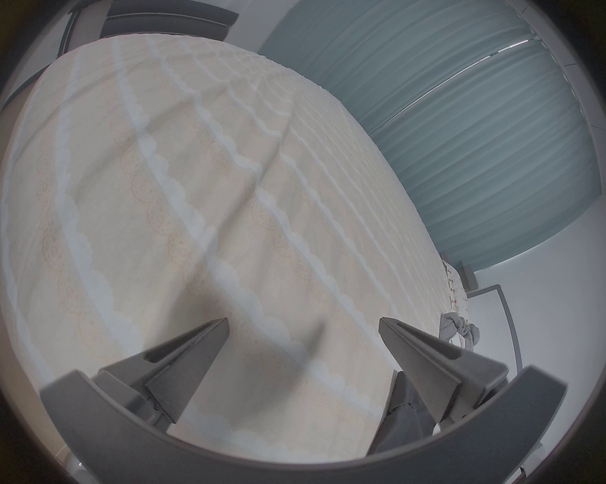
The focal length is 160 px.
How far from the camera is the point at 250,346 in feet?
0.316

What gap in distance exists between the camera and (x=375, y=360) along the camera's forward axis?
0.168 meters

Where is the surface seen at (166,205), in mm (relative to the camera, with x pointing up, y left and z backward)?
(26, 97, -95)

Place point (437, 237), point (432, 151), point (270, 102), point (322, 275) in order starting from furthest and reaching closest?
point (437, 237), point (432, 151), point (270, 102), point (322, 275)

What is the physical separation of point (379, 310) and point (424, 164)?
1469 millimetres

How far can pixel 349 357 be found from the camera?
146 mm

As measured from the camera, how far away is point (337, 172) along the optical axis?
29.0 cm

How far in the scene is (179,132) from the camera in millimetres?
115

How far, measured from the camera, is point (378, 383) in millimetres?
157

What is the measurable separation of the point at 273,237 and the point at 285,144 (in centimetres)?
15.2

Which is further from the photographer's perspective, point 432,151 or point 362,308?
point 432,151

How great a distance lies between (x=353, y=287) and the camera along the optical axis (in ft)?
0.625

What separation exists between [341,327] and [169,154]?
0.230 m

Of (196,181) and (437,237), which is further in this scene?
(437,237)

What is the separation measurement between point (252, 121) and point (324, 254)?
199 millimetres

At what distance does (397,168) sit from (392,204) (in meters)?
1.041

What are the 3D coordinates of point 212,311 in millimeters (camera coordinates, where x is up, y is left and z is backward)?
(-44, 57, -91)

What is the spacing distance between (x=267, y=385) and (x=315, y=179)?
0.239 meters

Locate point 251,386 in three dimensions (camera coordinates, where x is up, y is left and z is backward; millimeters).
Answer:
(-97, 34, -84)

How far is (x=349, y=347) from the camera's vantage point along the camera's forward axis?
151mm

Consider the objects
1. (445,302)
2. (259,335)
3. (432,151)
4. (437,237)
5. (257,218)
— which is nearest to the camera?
(259,335)

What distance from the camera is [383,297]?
229mm

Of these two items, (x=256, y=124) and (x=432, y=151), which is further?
(x=432, y=151)
